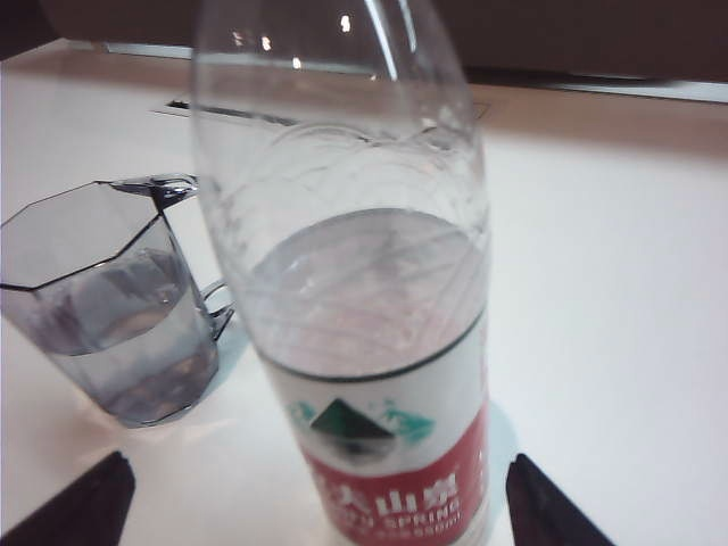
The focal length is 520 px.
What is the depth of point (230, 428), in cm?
25.8
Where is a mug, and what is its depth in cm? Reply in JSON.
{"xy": [108, 300], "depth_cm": 20.9}
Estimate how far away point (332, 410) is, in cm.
11.7
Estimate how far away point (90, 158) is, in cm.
53.8
